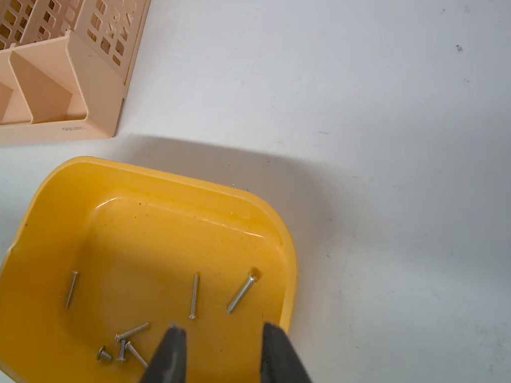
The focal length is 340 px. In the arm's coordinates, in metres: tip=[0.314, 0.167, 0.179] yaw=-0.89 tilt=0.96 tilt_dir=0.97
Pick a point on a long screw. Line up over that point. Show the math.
Long screw: pixel (252, 277)
Spot straight below the gripper: (307, 333)
Error right in the picture ≈ -0.037 m
Error up in the picture ≈ 0.037 m
Picture right, in the arm's axes = (cos(yaw), sin(yaw)) = (cos(-0.89), sin(-0.89)) = (0.629, -0.777)
Picture up, in the arm's axes = (-sin(yaw), cos(yaw)) = (0.777, 0.629)
Move = error right · picture right + error up · picture up = -0.037 · (0.629, -0.777) + 0.037 · (0.777, 0.629) = (0.005, 0.052) m
New position = tip + move = (0.314, 0.167) + (0.005, 0.052) = (0.319, 0.219) m
Distance to move = √(0.005² + 0.052²) = 0.052 m
Lined up before the move (within 0.02 m)? 0.052 ≥ 0.02, so no
